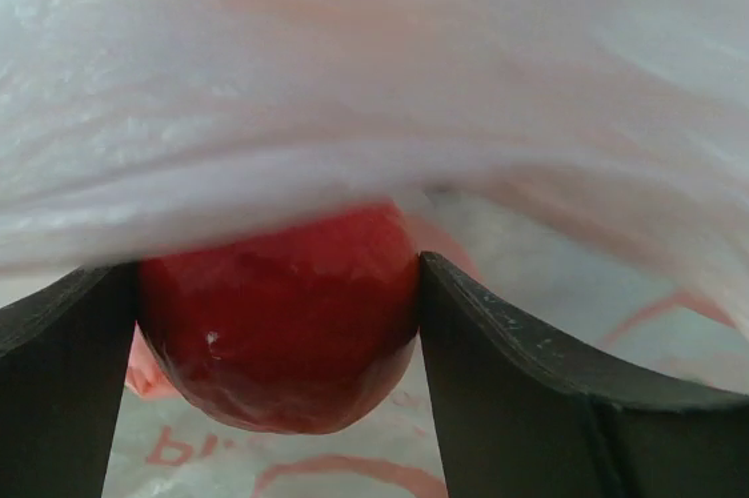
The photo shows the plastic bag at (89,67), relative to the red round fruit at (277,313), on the left.
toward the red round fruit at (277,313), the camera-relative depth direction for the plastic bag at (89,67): closer
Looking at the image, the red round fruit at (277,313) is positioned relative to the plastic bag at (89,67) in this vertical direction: down.
